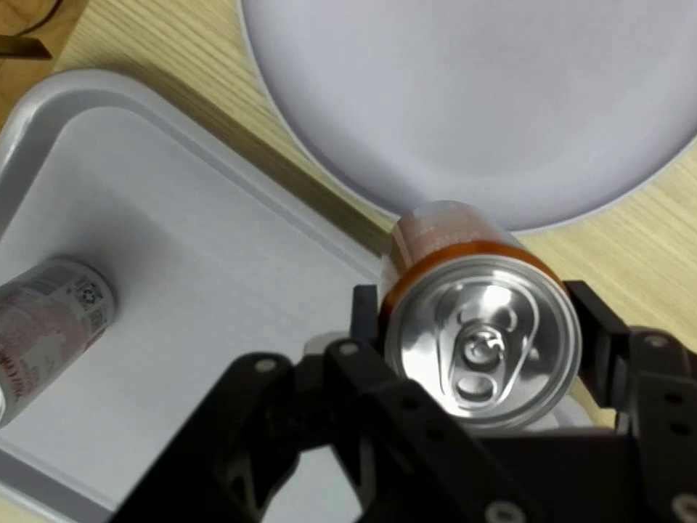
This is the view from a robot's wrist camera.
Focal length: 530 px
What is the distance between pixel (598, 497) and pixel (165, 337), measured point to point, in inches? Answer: 12
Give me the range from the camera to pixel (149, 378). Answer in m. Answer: 0.36
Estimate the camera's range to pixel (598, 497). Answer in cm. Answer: 8
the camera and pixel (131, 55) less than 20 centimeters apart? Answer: Nope
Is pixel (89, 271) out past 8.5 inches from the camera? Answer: Yep
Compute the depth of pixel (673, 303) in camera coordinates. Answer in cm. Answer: 32
